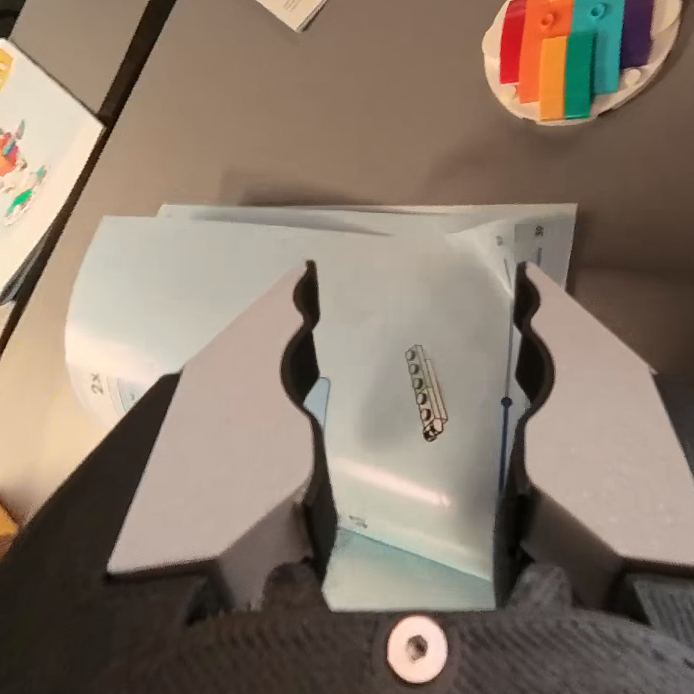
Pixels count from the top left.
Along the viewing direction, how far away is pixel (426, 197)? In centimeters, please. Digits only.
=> 18.1
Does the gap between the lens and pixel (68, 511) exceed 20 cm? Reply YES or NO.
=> NO
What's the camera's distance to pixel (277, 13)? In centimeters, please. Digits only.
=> 23.5
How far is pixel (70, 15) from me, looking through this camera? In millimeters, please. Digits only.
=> 348
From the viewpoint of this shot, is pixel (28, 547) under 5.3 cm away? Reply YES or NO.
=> NO
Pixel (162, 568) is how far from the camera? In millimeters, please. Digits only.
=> 68
